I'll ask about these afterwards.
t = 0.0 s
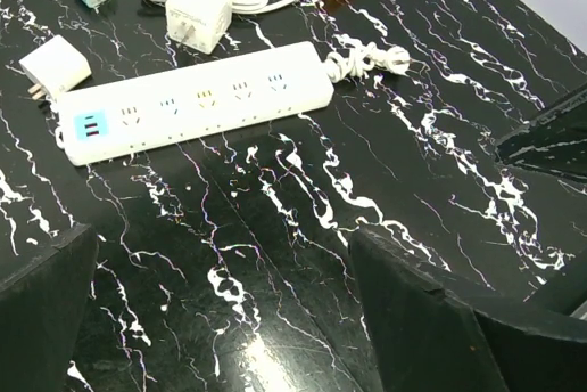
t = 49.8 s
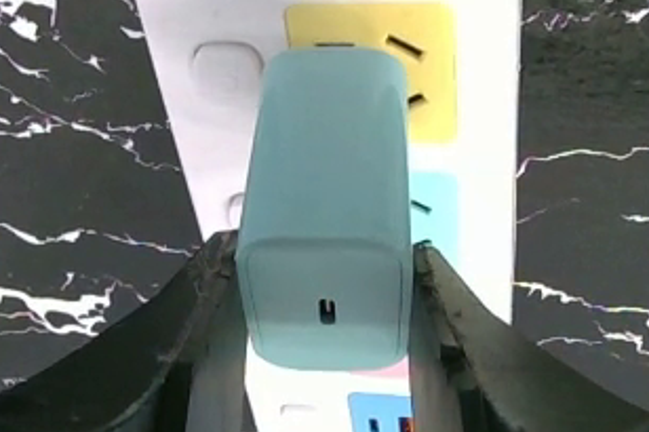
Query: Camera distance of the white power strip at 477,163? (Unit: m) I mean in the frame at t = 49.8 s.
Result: I'd estimate 0.177 m.
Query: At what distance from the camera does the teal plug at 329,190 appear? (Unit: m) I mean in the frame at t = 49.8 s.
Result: The camera is 0.126 m from the teal plug at 329,190.
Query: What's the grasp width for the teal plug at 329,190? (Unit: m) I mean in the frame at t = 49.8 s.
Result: roughly 0.025 m
